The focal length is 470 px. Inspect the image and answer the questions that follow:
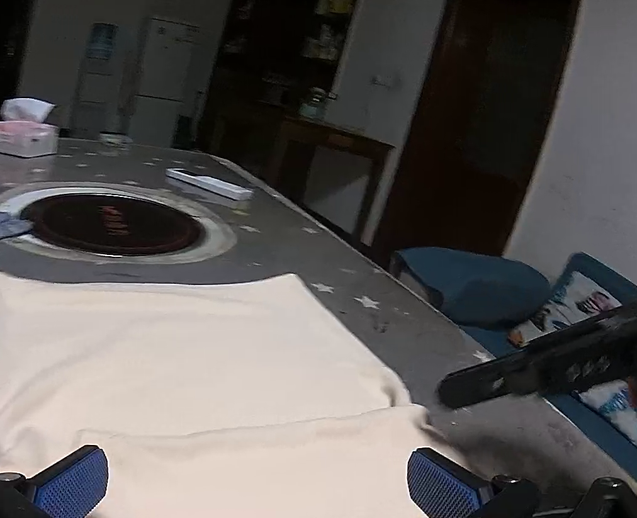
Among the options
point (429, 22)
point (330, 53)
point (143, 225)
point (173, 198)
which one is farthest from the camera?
point (330, 53)

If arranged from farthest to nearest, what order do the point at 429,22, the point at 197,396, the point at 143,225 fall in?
1. the point at 429,22
2. the point at 143,225
3. the point at 197,396

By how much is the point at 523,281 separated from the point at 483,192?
35.23 inches

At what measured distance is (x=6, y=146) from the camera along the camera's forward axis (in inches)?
28.04

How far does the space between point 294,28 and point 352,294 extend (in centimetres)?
387.4

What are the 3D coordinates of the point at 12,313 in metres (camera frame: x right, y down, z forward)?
(-0.208, 0.031, 0.269)

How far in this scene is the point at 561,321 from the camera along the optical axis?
146.9 cm

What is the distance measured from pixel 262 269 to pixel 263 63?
163.88 inches

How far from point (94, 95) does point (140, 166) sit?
4.210m

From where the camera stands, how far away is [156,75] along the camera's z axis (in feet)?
13.762

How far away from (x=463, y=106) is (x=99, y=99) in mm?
3611

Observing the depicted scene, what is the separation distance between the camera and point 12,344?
0.240 meters

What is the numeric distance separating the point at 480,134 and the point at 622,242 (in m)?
0.985

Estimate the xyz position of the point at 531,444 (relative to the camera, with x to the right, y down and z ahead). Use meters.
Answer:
(0.181, 0.144, 0.337)

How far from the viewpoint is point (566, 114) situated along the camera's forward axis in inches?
72.35

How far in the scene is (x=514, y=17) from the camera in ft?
6.882

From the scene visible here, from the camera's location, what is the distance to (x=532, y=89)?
204.8 centimetres

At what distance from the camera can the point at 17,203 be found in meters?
0.506

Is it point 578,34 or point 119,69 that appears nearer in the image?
point 578,34

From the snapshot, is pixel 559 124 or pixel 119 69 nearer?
pixel 559 124

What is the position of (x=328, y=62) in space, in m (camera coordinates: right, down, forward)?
(0.109, -1.515, 3.382)

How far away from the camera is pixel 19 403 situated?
0.199 metres

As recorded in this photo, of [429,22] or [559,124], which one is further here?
[429,22]
